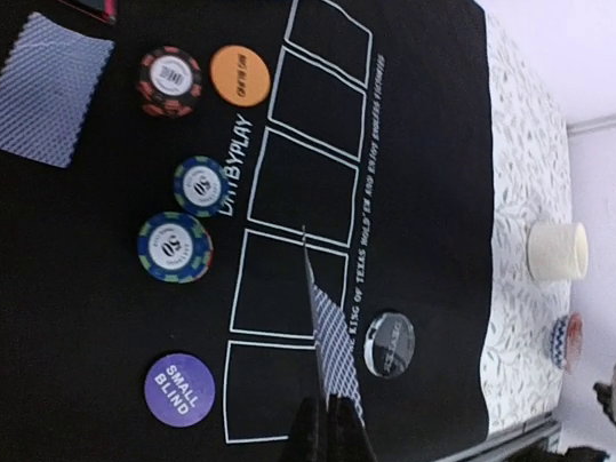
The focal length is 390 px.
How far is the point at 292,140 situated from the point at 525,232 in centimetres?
45.2

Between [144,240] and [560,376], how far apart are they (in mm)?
845

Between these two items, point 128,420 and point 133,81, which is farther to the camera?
point 133,81

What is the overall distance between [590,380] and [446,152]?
26.98 inches

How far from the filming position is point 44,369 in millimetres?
174

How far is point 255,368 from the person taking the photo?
0.260m

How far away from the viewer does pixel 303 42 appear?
308 millimetres

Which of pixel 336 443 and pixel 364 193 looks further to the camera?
pixel 364 193

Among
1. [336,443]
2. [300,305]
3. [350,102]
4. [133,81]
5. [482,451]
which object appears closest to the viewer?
[336,443]

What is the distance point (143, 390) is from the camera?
20.8 cm

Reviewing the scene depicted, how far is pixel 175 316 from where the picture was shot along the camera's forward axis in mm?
231

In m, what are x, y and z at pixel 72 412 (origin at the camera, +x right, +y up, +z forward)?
(-0.134, -0.103, 0.178)

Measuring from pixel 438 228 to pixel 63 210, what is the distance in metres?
0.349

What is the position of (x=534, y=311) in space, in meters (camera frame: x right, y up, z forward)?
(0.379, -0.140, 0.571)

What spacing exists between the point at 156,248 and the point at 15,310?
91 millimetres

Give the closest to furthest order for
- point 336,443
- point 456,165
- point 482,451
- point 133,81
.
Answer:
point 336,443 → point 133,81 → point 456,165 → point 482,451

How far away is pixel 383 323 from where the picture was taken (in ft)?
1.095

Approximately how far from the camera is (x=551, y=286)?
0.634 m

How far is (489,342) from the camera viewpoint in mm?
466

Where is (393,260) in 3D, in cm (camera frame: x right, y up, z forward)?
(7.9, -2.7, 35.5)

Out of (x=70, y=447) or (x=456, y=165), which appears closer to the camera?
(x=70, y=447)

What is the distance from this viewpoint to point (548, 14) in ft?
1.782

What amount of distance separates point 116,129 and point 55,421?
0.175m
